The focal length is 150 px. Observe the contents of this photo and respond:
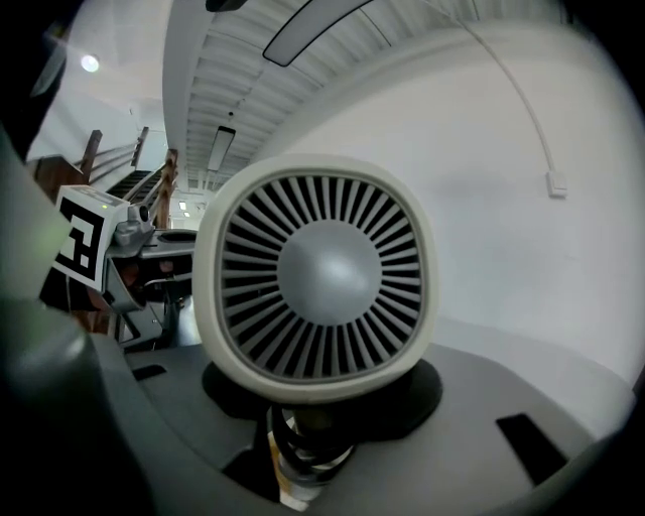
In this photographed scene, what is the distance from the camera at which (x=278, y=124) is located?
164.9 centimetres

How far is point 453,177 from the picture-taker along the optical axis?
0.482 m

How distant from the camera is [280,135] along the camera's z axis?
5.276 ft

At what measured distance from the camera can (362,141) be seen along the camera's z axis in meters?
0.792

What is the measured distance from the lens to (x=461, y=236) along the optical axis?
48.1 centimetres

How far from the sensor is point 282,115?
1483 mm

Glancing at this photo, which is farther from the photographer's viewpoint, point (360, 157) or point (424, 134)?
point (360, 157)

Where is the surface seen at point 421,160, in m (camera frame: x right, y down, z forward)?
(0.443, -0.434, 0.568)

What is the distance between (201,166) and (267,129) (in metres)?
1.870

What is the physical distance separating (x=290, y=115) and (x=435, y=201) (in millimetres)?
1946

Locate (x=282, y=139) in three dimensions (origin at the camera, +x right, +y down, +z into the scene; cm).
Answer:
(-50.5, -139.3, 155.4)

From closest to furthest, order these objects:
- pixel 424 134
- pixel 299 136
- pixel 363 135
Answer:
1. pixel 424 134
2. pixel 363 135
3. pixel 299 136

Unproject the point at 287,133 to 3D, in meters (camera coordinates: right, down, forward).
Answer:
(-0.427, -1.410, 1.475)

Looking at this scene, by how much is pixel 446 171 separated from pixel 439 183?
6.3cm

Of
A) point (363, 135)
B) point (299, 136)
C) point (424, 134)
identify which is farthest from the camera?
point (299, 136)

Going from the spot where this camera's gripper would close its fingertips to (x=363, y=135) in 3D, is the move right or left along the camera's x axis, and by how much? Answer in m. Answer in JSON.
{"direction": "right", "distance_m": 0.242}

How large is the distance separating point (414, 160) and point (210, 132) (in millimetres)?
2603

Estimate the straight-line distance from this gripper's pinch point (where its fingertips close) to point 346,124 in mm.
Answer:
1240

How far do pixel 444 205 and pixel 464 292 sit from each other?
0.360m

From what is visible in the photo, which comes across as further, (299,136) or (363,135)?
(299,136)

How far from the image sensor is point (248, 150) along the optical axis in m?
2.212

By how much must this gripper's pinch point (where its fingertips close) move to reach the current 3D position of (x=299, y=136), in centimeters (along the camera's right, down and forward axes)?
(-23.8, -122.2, 117.2)

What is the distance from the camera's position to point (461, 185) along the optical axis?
0.464 metres

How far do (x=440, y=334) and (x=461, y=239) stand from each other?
40.1cm

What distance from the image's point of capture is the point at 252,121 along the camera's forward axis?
4.975 ft
